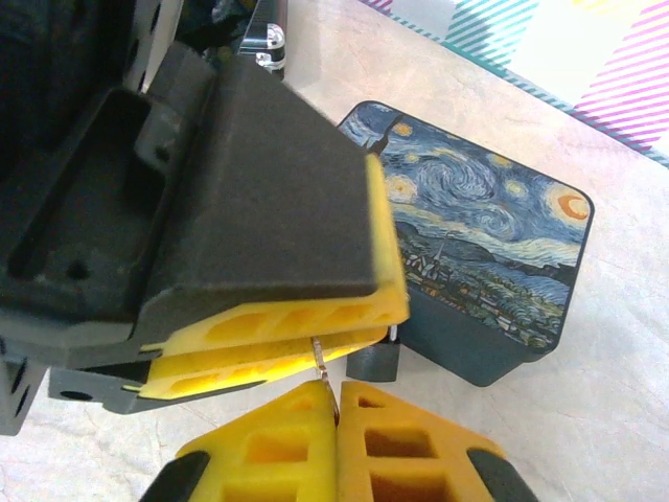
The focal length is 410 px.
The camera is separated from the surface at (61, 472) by 22.3 centimetres.
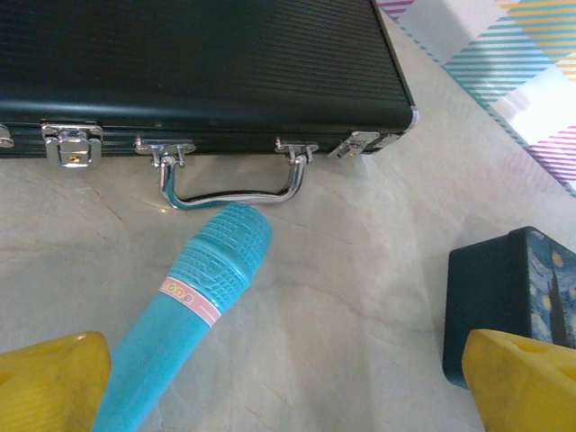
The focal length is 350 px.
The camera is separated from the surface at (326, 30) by 26.2 centimetres.
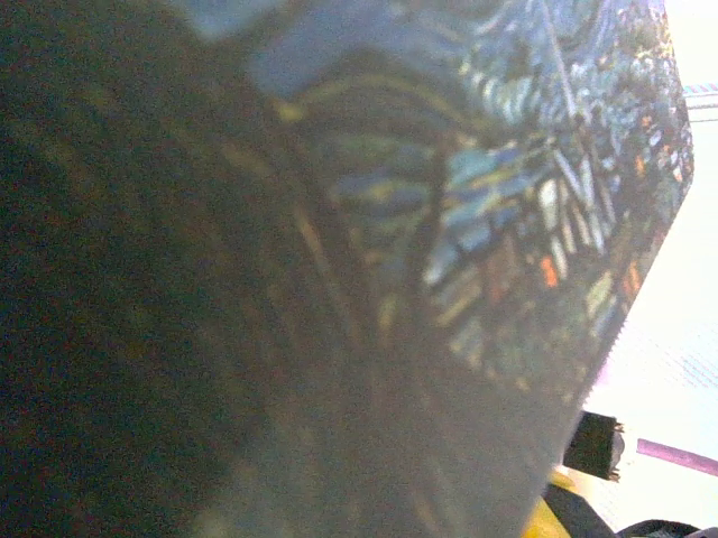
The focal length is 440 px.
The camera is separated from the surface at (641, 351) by 58.5 centimetres.
